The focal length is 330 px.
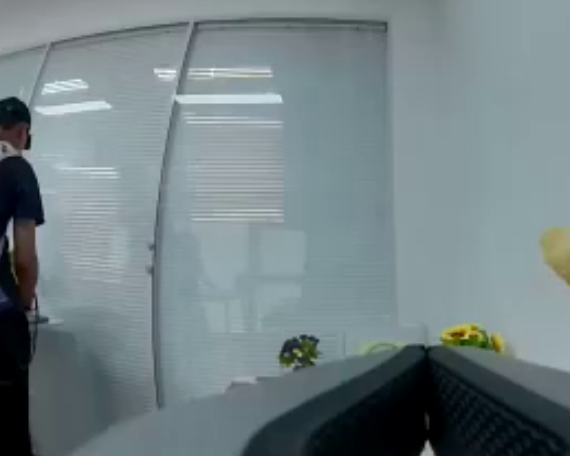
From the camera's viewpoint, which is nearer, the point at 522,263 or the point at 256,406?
the point at 256,406

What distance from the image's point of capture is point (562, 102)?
0.481 m

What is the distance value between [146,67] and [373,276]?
1.623 m

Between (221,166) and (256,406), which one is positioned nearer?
(256,406)

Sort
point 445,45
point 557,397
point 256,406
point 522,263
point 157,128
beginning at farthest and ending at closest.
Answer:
point 157,128 > point 445,45 > point 522,263 > point 256,406 > point 557,397

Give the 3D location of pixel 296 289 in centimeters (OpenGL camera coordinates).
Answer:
(4.1, -26.3, -147.0)

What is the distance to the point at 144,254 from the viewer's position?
164.2cm

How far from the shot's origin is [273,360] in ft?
4.780

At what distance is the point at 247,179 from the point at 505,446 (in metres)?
1.560

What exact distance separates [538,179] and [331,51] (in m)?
1.321

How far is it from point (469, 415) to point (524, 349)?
86.7 cm

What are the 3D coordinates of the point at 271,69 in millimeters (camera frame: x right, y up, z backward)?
(-104, 790, -1635)

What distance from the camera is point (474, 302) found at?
3.492 ft

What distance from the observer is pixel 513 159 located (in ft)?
2.367

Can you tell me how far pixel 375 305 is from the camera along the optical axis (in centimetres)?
138.8

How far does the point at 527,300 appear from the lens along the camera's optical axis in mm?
680

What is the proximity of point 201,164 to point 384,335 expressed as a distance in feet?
3.724

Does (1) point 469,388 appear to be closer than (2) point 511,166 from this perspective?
Yes

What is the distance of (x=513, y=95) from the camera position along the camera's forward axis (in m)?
0.700

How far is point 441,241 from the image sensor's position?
1.328 m

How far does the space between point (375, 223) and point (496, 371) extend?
4.565 ft

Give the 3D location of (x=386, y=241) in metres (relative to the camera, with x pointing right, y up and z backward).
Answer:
(0.430, -0.063, -1.409)

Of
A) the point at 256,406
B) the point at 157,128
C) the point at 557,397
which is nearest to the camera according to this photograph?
the point at 557,397
